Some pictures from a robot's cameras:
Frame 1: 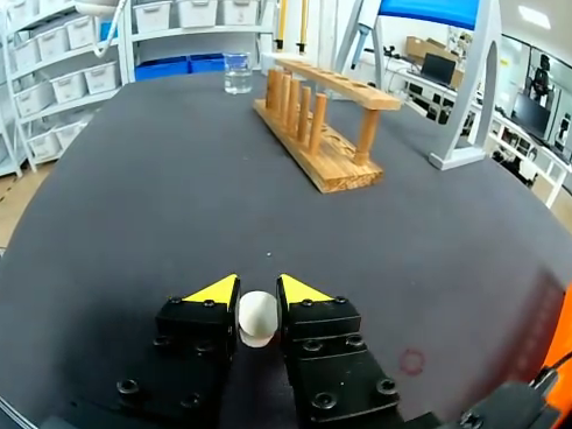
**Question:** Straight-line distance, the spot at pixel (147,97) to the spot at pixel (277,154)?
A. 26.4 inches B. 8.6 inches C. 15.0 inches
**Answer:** C.

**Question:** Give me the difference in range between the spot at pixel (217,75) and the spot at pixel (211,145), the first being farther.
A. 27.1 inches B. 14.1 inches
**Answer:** B.

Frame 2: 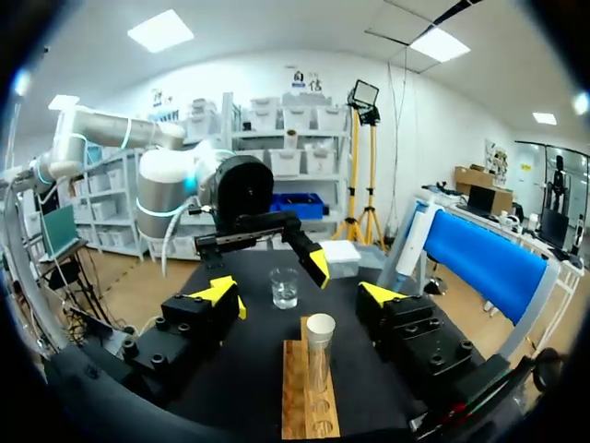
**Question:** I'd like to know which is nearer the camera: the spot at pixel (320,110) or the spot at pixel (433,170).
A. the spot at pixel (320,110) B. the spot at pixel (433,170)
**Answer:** A.

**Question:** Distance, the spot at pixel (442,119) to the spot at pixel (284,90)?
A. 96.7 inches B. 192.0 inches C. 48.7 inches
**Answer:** A.

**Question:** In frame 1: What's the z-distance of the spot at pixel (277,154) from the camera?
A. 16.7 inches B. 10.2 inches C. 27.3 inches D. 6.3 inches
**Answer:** B.

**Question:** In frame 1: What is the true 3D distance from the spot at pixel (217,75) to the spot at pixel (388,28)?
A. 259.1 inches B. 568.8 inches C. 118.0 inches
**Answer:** C.

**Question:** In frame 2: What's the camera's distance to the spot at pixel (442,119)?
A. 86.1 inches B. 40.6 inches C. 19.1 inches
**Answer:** A.

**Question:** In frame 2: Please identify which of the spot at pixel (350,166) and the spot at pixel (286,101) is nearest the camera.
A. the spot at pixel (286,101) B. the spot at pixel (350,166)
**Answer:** B.

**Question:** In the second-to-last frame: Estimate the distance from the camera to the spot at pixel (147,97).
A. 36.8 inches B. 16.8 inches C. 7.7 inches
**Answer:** B.

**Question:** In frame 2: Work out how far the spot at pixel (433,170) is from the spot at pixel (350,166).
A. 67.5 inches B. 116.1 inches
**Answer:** A.

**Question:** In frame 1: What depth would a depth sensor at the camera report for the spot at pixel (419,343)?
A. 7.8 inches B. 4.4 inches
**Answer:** B.

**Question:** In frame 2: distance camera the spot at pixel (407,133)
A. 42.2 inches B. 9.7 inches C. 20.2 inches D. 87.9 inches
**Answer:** D.

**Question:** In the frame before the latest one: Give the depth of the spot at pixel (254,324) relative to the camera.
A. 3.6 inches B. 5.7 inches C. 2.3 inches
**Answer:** A.

